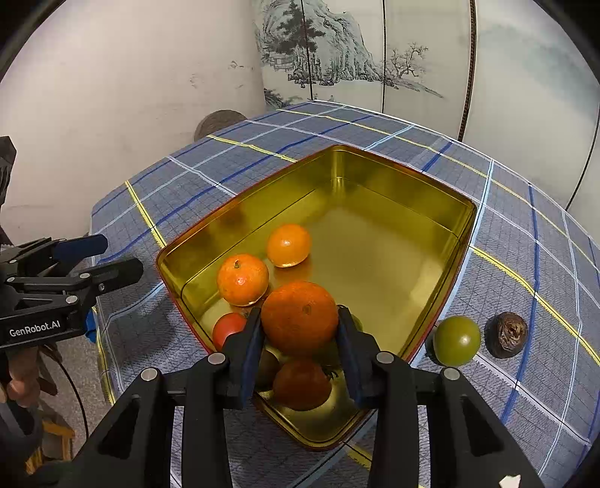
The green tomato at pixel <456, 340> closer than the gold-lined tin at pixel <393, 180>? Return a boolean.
True
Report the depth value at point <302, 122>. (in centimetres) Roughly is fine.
45 cm or so.
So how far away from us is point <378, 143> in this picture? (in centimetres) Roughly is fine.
About 36 cm.
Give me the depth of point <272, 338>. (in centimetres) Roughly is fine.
Approximately 10 cm.
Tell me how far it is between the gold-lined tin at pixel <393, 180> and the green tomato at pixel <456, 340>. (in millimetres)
~179 mm
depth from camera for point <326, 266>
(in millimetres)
Around 197 mm.
